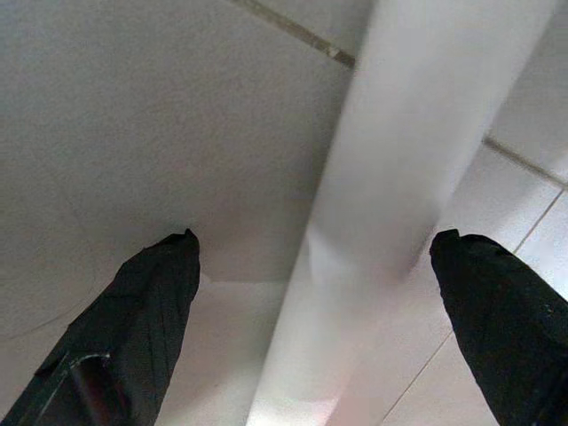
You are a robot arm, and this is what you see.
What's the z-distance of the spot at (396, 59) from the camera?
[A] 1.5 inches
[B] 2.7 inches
B
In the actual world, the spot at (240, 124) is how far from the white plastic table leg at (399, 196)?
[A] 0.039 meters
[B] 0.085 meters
A
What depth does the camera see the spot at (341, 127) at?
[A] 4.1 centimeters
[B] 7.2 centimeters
B
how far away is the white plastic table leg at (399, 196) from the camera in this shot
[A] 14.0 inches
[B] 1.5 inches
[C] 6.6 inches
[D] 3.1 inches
D
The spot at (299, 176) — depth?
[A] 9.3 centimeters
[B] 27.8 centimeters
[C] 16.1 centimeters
A
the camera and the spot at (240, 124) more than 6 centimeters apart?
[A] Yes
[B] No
A
